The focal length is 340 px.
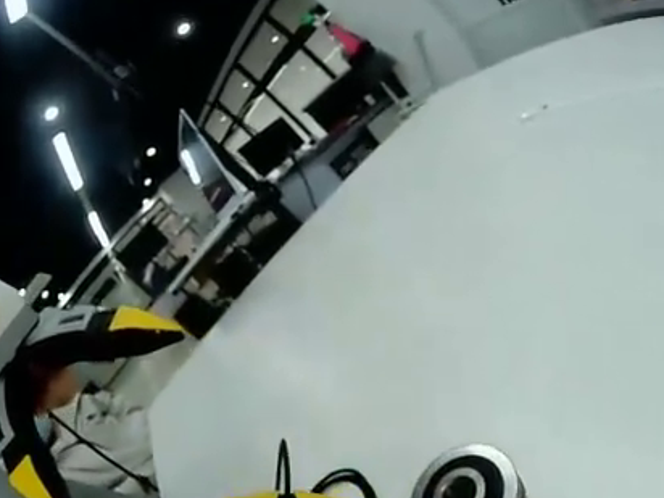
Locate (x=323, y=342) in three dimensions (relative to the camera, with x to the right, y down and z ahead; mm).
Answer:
(-7, 77, 273)

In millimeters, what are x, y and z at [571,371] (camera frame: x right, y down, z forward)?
(106, 45, 114)

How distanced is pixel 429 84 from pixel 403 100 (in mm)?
251

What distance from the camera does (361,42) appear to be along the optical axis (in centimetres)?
192.9

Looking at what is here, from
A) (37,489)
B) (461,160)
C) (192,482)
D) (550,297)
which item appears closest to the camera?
(37,489)

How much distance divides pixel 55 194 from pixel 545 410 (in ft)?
12.388

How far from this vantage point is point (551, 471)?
8.6 cm

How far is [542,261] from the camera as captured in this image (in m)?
0.179

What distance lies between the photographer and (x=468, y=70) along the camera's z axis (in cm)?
151.7

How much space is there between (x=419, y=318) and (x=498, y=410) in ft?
0.313

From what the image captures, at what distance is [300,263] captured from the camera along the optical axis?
0.494 metres

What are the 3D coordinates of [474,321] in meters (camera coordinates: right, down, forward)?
(0.083, 0.038, 0.181)

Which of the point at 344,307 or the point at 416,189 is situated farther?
the point at 416,189

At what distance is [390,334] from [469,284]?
0.064m

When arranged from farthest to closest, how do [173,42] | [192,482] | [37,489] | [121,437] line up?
[173,42]
[121,437]
[192,482]
[37,489]

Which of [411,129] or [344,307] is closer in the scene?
[344,307]

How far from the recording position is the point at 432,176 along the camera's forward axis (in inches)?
16.24

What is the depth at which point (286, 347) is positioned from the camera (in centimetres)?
31.1

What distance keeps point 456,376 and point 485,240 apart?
116mm

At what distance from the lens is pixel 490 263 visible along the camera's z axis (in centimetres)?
21.2

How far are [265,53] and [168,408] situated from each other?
348.3cm

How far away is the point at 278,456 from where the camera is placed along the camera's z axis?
0.188 metres

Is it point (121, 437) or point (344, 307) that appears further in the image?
point (121, 437)
